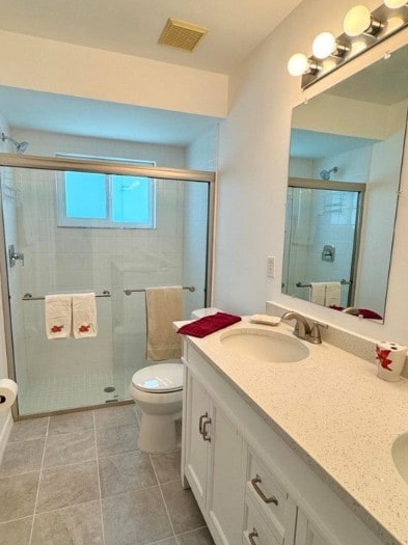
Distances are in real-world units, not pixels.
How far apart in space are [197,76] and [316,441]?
2252 millimetres

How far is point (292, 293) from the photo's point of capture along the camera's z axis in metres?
1.64

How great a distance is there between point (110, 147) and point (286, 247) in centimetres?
196

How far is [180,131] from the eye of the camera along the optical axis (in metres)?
2.56

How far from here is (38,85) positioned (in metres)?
1.80

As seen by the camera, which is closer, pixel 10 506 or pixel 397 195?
pixel 397 195

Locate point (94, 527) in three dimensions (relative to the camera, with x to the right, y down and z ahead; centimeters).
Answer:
(-50, 117, 137)

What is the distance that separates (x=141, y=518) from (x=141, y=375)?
2.52ft

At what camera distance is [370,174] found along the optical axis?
1.23 metres

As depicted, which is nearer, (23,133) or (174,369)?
(174,369)

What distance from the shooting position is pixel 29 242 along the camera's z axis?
7.86 ft

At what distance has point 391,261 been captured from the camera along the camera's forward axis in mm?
1138

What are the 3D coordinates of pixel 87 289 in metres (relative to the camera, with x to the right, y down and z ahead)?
(-0.96, 0.14, 2.52)

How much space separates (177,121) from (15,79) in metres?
1.04

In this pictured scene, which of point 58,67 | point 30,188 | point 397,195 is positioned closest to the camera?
point 397,195

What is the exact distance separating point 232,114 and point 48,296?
182cm

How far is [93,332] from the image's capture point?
7.63ft

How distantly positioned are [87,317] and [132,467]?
1078 millimetres

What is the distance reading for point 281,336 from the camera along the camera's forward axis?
4.81 ft

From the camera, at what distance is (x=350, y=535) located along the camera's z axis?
60 centimetres

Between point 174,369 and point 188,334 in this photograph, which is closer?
point 188,334

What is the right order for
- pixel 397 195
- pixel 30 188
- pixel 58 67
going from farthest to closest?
pixel 30 188, pixel 58 67, pixel 397 195

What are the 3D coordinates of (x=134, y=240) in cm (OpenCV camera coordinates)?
(-61, -28, 271)
